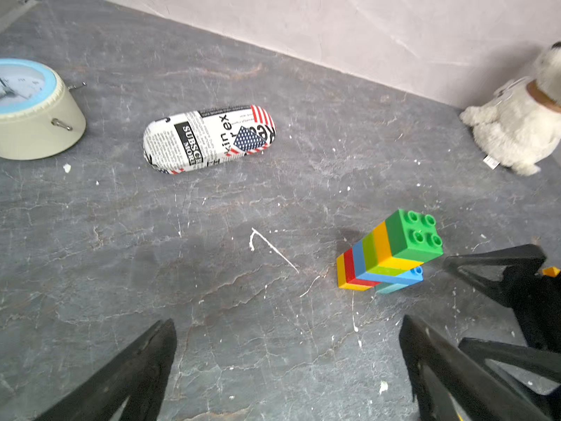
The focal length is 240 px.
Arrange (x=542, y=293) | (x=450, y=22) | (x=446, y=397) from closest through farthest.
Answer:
1. (x=446, y=397)
2. (x=542, y=293)
3. (x=450, y=22)

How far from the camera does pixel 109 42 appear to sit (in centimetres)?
35.3

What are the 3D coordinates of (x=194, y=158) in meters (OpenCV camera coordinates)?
(-0.095, -0.055, 0.264)

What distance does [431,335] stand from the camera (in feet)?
0.260

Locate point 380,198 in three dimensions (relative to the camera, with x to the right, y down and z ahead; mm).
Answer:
(150, -18, 345)

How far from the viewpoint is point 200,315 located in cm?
21.8

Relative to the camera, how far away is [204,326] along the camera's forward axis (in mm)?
215

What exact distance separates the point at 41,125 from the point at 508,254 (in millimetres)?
460

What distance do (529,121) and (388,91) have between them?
261mm

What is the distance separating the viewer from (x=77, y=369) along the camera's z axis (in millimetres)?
184

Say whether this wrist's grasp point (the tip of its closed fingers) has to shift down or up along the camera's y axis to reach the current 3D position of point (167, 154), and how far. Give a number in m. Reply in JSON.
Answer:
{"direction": "up", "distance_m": 0.104}

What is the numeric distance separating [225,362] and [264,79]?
393 millimetres

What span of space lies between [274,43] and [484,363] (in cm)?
54.0

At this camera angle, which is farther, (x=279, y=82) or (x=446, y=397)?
(x=279, y=82)

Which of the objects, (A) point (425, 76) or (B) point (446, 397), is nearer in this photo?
(B) point (446, 397)

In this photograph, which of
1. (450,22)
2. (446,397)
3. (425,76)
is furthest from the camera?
(425,76)

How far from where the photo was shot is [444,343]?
76 millimetres

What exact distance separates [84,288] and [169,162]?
0.129 m

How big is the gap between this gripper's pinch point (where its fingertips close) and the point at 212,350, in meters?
0.143

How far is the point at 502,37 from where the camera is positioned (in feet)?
1.515

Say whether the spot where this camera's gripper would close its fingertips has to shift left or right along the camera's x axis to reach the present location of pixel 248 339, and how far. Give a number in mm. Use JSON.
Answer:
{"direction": "left", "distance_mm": 32}

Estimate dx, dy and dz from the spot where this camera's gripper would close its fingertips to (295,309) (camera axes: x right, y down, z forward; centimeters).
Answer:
(1.2, 4.6, 14.3)

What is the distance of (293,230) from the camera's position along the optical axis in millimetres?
282

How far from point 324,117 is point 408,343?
0.369m

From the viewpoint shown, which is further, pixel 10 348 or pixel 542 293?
pixel 542 293

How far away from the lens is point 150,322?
0.207 m

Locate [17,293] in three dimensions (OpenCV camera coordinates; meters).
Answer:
(-0.207, 0.061, 0.195)
